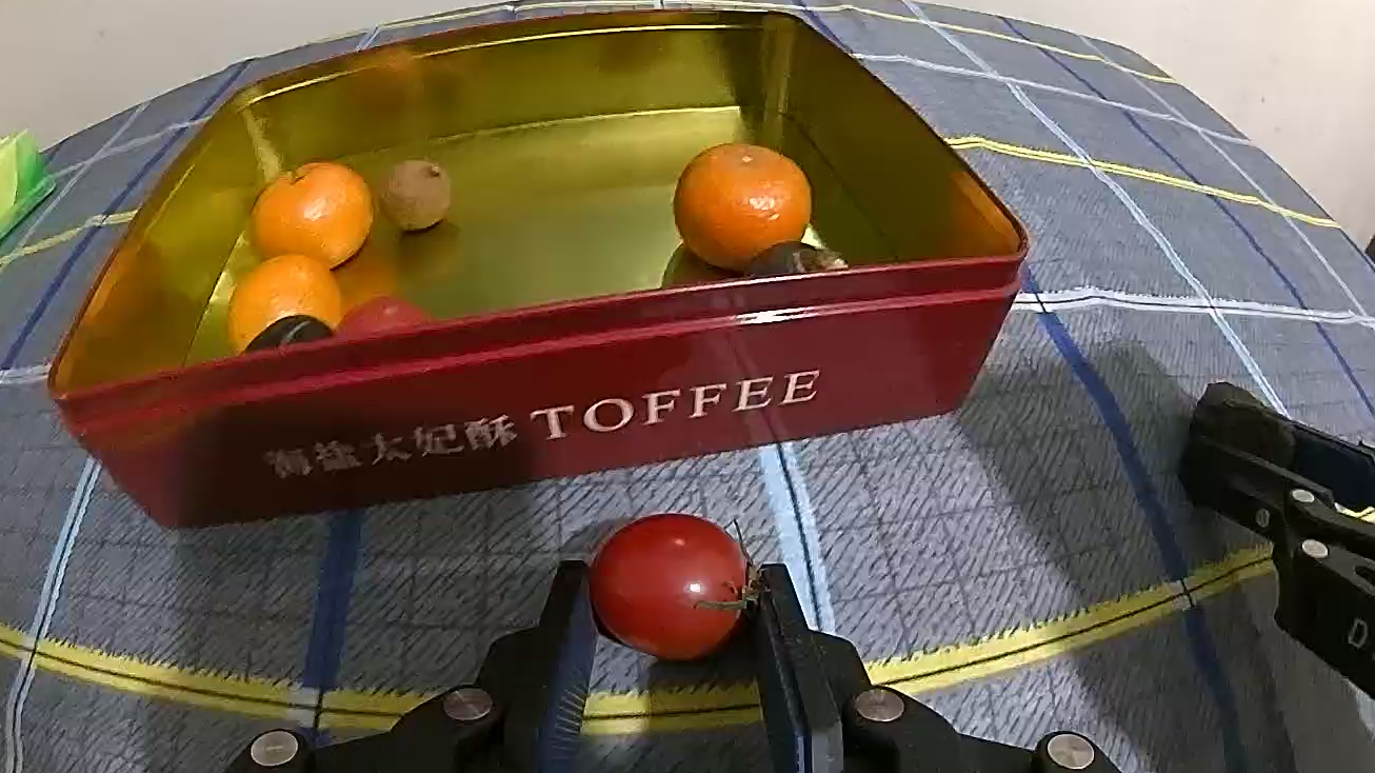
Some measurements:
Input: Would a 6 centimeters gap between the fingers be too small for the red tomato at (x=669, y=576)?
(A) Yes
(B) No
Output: B
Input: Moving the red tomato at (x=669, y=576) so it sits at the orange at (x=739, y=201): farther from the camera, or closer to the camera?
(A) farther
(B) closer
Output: A
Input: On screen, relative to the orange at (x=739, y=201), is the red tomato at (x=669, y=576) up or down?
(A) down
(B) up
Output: A
